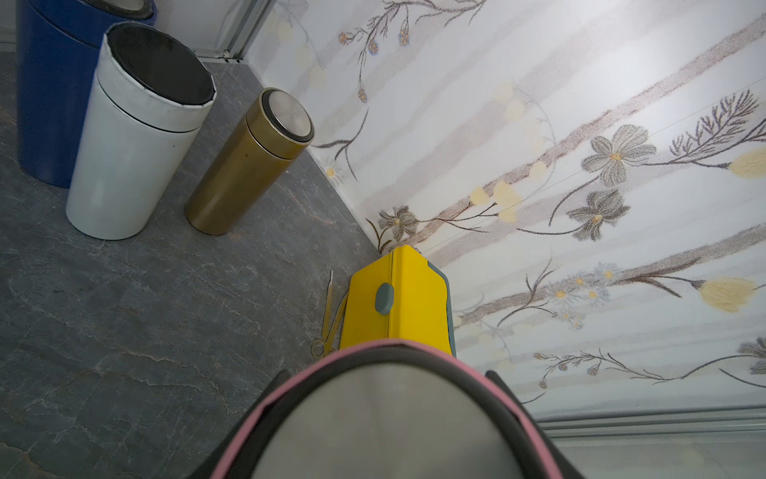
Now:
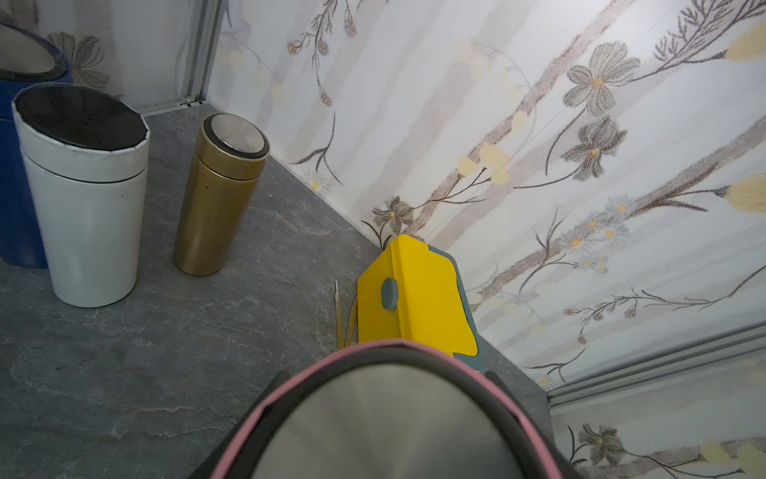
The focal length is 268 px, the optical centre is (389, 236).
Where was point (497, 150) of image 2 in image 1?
[511, 190]
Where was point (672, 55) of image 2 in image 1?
[684, 153]
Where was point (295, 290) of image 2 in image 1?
[293, 271]
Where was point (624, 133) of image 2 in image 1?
[627, 208]
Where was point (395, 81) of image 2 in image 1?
[434, 99]
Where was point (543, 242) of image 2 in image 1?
[531, 286]
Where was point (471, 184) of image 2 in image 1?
[479, 214]
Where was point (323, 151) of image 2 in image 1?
[347, 143]
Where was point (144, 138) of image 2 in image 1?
[211, 98]
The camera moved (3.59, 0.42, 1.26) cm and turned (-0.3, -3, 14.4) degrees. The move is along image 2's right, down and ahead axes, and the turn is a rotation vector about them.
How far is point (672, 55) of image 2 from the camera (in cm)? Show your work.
Same point in image 1: (684, 153)
Lens distortion: small, but non-square pixels can throw off triangulation
Estimated depth ≈ 39.5 cm
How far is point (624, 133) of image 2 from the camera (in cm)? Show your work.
Same point in image 1: (627, 208)
Lens distortion: small
Corrected for the turn = (627, 208) rotated by (0.3, 3, -14.4) degrees = (638, 142)
Shift in x = 638 - 624 = 14 px
Pixels from centre = 638 - 389 = 249 px
Depth = (focal length · move right - pixels from centre · move ahead) / shift = (268 · 3.59 - 249 · 1.26) / 14 = (962.12 - 313.74) / 14 = 648.38 / 14 = 46.3 cm
